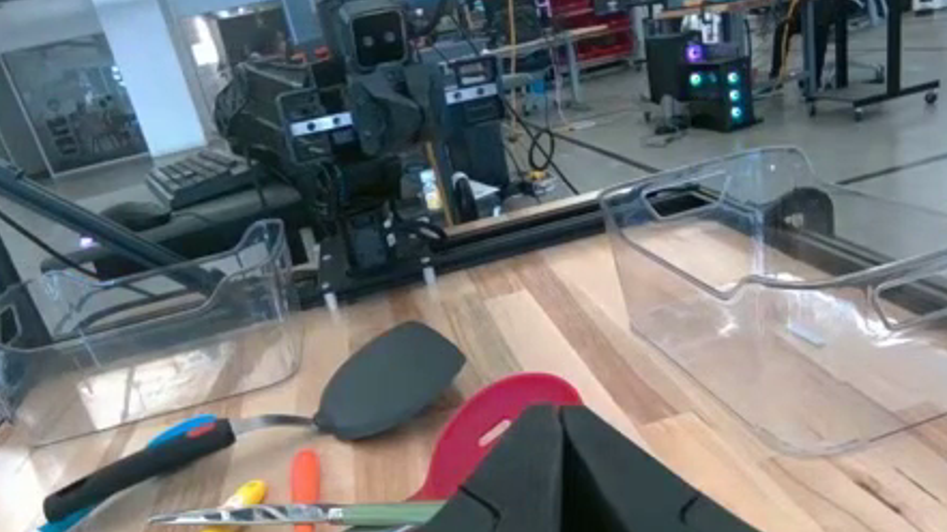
Question: If y increases upward from the bottom of the image, is the y of the black-handled turner located at 398,372 minus the y of the handle located at 164,457 negative or positive?
Answer: Positive

Question: Someone meant to say 'the left one' of the handle located at 164,457 and the red spoon located at 471,436, as the camera sees them, but said 'the right one' by mistake. Which did they intend, the red spoon located at 471,436 or the handle located at 164,457?
Answer: The handle

Question: If your gaze crosses the photo side to side and lands on the red spoon located at 471,436 earlier than the handle located at 164,457, which edge is it heading toward, left or right?
Answer: Left

Question: With a gradient filter shading the lower part of the frame, which of the black-handled turner located at 398,372 or the handle located at 164,457 receives heavier shading?
Answer: The handle

